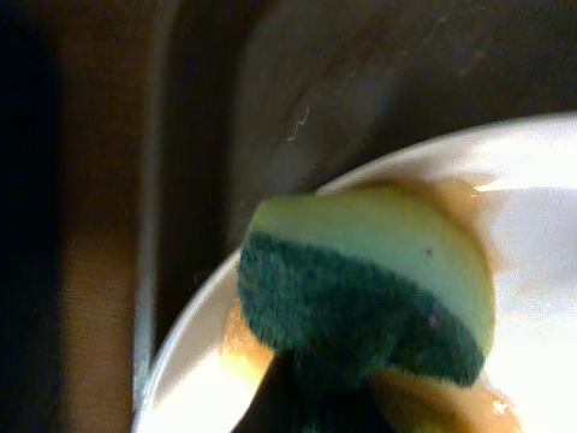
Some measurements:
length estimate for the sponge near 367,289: 5.6 centimeters.
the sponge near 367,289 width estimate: 3.7 centimeters.
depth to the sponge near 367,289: 7.4 centimeters.
